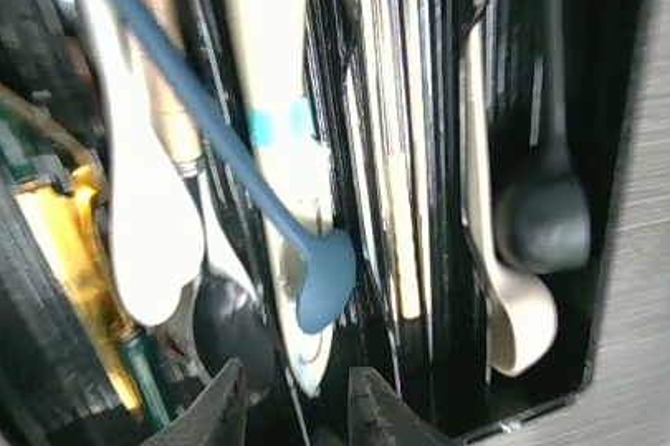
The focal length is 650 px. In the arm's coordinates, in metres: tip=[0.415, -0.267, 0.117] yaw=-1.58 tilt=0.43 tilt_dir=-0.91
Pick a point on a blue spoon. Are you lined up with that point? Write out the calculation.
Blue spoon: at (328, 278)
Spot straight below the gripper: (218, 210)
Offset right in the image ≈ 0.034 m
Offset up in the image ≈ -0.029 m
Image right, in the arm's axes = (cos(yaw), sin(yaw)) = (cos(-1.58), sin(-1.58)) = (-0.009, -1.000)
Image up, in the arm's axes = (-sin(yaw), cos(yaw)) = (1.000, -0.009)
Move = offset right × image right + offset up × image up = 0.034 × (-0.009, -1.000) + (-0.029) × (1.000, -0.009) = (-0.029, -0.034) m
Target = tip + move = (0.415, -0.267) + (-0.029, -0.034) = (0.386, -0.301) m
Length of the move = √((-0.029)² + (-0.034)²) = 0.045 m
Lined up (within 0.02 m)? 0.045 ≥ 0.02, so no
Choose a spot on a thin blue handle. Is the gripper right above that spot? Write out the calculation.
Thin blue handle: at (225, 142)
Spot straight below the gripper: (218, 210)
Offset right in the image ≈ 0.001 m
Offset up in the image ≈ 0.028 m
Image right, in the arm's axes = (cos(yaw), sin(yaw)) = (cos(-1.58), sin(-1.58)) = (-0.009, -1.000)
Image up, in the arm's axes = (-sin(yaw), cos(yaw)) = (1.000, -0.009)
Move = offset right × image right + offset up × image up = 0.001 × (-0.009, -1.000) + 0.028 × (1.000, -0.009) = (0.028, -0.001) m
Target = tip + move = (0.415, -0.267) + (0.028, -0.001) = (0.443, -0.268) m
Length of the move = √(0.028² + (-0.001)²) = 0.028 m
Lined up (within 0.02 m)? 0.028 ≥ 0.02, so no
